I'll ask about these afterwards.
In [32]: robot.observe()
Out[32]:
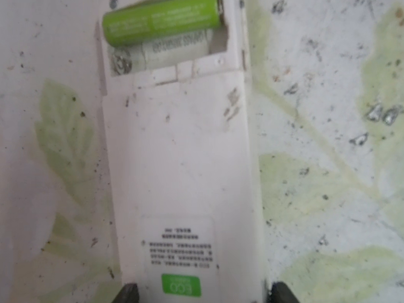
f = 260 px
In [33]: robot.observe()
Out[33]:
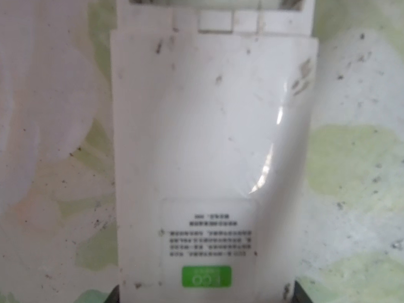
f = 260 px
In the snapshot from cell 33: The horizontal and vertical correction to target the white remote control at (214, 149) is 3 mm right and 56 mm up.
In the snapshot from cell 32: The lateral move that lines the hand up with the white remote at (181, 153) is 7 mm left.
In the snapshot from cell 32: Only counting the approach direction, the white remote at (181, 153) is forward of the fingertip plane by 16 mm.
